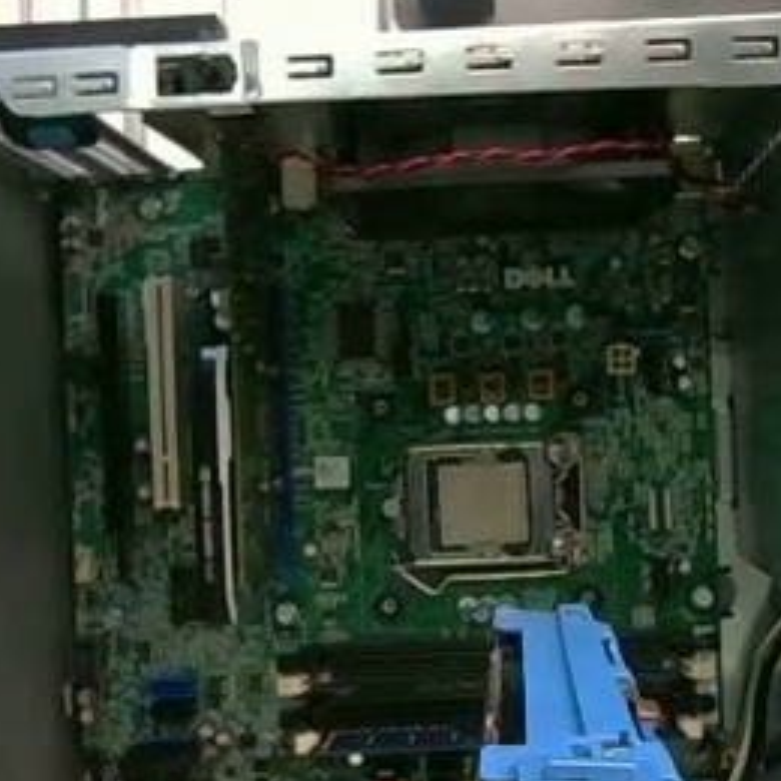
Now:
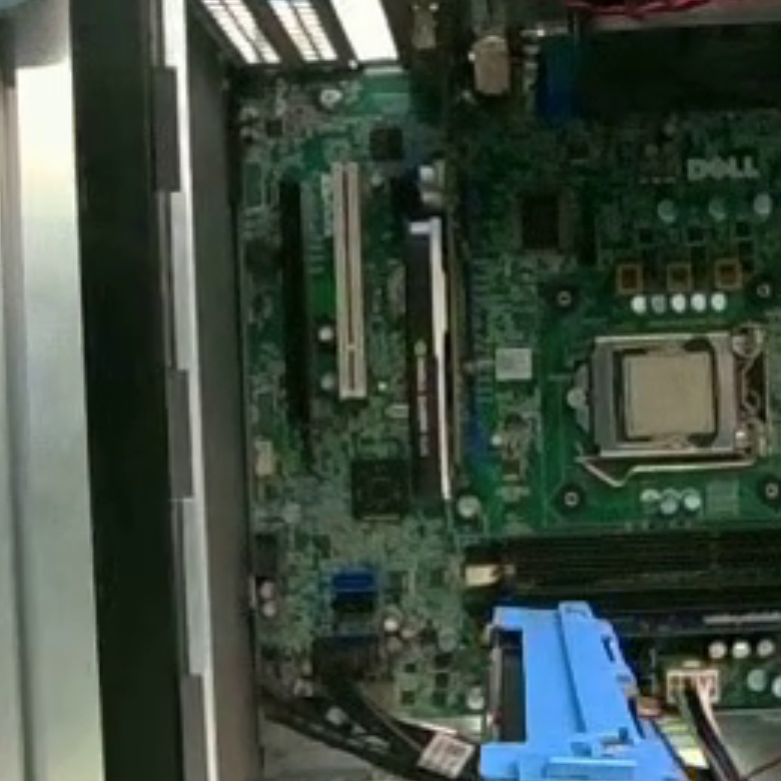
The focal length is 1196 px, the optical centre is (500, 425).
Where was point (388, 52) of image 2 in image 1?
[201, 166]
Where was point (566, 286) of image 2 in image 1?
[382, 395]
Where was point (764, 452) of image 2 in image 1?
[580, 560]
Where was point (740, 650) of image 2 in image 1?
hidden
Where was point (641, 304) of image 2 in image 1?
[454, 415]
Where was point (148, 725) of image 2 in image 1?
out of view
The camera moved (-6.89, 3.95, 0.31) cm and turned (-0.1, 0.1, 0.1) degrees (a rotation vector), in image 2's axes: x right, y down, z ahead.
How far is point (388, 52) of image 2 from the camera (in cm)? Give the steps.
Same point in image 1: (201, 166)
Lens distortion: small
With the camera's turn undone = (201, 166) rotated by (0.1, -0.1, -0.1) degrees = (198, 164)
Shift in x = 198 - 388 = -190 px
Pixels from centre = 198 - 500 = -302 px
Depth = (focal length × move right - pixels from centre × move ahead) / shift = (1196 × (-6.89) - (-302) × 0.31) / (-190) = (-8240.44 - (-93.62)) / (-190) = -8146.82 / (-190) = 42.9 cm
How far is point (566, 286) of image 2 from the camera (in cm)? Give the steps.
Same point in image 1: (382, 395)
Lens distortion: small
With the camera's turn undone = (382, 395) rotated by (0.1, -0.1, -0.1) degrees = (380, 393)
Shift in x = 380 - 566 = -186 px
Pixels from centre = 380 - 500 = -120 px
Depth = (focal length × move right - pixels from centre × move ahead) / shift = (1196 × (-6.89) - (-120) × 0.31) / (-186) = (-8240.44 - (-37.2)) / (-186) = -8203.24 / (-186) = 44.1 cm
